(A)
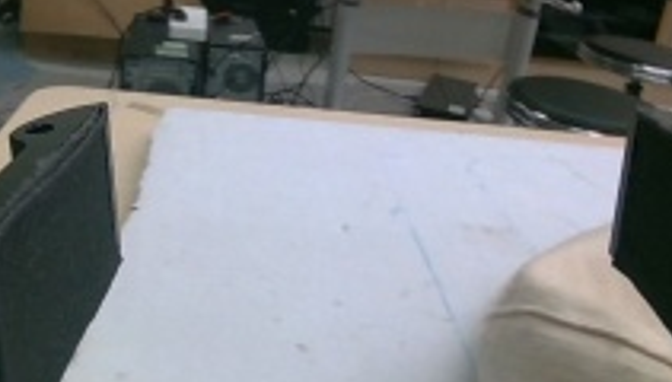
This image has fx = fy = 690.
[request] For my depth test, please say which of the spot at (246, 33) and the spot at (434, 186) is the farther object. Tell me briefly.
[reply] Probably the spot at (246, 33).
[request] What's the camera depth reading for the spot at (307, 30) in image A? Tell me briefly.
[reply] Roughly 2.82m.
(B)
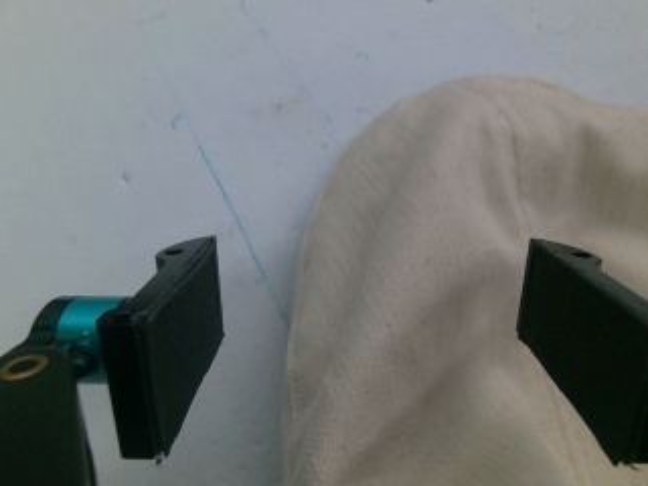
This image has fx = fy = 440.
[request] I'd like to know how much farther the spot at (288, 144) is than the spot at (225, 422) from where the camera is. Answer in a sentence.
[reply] My estimate is 0.05m.
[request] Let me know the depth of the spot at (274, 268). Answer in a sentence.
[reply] It's about 0.16m away.
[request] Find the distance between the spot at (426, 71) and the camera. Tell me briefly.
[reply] Roughly 0.21m.
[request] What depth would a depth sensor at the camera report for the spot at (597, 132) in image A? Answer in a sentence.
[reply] I'd say 1.26m.
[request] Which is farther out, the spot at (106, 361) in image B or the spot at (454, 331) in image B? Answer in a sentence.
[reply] The spot at (454, 331) in image B sits farther back.
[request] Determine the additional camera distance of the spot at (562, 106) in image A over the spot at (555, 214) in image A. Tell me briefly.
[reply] by 0.94m
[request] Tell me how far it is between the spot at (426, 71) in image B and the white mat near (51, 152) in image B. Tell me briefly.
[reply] 0.17m or so.
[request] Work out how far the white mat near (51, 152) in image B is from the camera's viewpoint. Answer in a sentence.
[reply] I'd say 0.18m.
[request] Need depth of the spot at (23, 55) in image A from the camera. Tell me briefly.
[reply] Somewhere near 2.39m.
